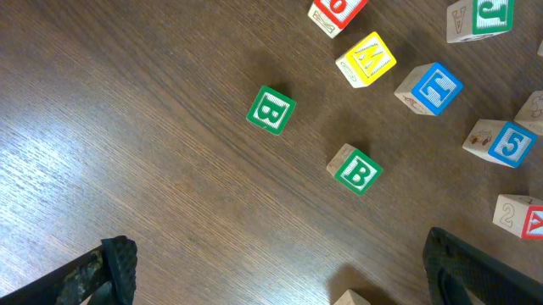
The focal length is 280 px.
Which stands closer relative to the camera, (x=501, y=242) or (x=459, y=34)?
(x=459, y=34)

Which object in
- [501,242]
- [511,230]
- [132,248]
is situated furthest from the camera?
[501,242]

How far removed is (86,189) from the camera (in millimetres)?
259

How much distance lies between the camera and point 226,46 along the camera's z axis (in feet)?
0.777

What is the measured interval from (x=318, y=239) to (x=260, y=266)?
6.4cm

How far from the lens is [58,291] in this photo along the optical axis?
2.45 inches

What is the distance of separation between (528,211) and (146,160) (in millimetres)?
338

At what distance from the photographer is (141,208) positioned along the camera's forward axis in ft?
0.862

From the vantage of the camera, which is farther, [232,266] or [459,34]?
[232,266]

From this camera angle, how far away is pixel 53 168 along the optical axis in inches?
10.05

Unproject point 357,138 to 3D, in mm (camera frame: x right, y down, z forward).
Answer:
(78, -13, 252)

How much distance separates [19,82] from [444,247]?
33.1cm

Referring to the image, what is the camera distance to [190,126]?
0.817 feet

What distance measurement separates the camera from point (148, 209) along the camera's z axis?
263mm

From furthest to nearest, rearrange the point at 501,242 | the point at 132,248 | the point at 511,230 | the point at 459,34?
the point at 501,242
the point at 511,230
the point at 459,34
the point at 132,248

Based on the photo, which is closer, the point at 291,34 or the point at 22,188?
the point at 291,34

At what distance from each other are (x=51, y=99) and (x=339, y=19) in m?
0.257

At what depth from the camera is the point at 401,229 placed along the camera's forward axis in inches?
10.55

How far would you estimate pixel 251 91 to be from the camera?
24.4 centimetres

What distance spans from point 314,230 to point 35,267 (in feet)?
0.923

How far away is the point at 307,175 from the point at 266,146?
0.155 feet

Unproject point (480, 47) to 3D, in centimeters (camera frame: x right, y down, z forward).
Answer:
(18.2, -9.2, 23.8)

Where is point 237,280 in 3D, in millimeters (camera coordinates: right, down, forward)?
(-34, 128, 277)
